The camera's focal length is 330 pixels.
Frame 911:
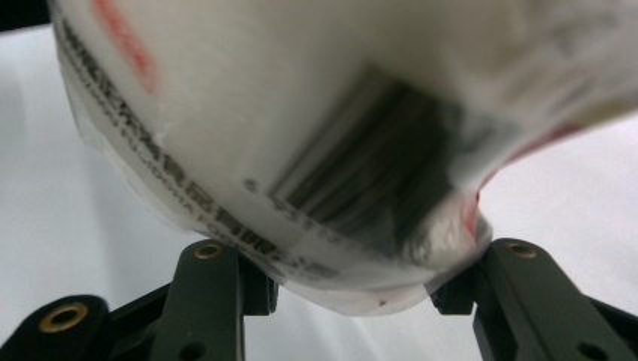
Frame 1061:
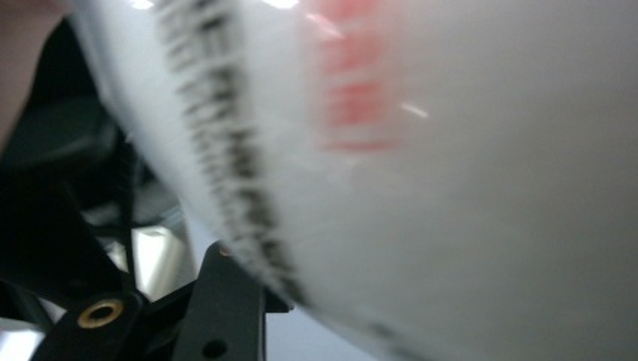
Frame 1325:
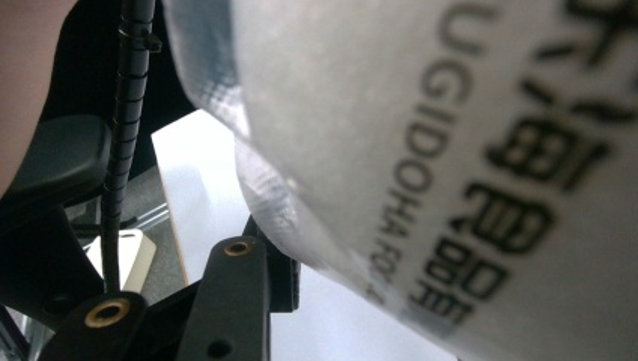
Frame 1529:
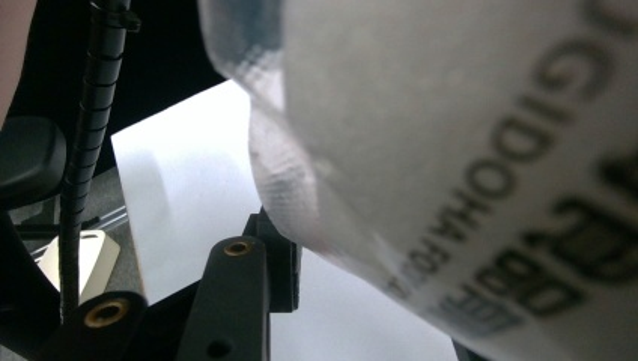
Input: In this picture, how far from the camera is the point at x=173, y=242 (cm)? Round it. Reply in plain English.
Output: It's roughly 26 cm from the lens.
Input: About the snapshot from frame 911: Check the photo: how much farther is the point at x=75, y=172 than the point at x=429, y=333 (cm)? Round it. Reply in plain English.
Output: Roughly 5 cm.
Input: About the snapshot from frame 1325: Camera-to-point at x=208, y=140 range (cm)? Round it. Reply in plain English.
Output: About 34 cm from the camera.
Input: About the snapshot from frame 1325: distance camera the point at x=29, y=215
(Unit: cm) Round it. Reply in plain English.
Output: Depth: 21 cm.
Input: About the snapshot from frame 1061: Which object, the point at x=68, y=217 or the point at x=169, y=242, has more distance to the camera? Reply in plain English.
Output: It would be the point at x=169, y=242.
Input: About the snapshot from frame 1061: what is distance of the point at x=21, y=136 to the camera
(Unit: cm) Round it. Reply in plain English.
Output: 23 cm, roughly.
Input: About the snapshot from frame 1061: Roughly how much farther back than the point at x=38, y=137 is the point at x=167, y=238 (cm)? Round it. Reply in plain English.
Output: 90 cm behind.
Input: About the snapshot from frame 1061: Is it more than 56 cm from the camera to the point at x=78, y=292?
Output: nope
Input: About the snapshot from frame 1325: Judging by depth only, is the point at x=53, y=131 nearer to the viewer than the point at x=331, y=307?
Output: nope
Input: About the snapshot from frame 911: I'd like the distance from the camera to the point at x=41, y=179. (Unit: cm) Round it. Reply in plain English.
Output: 19 cm or so.
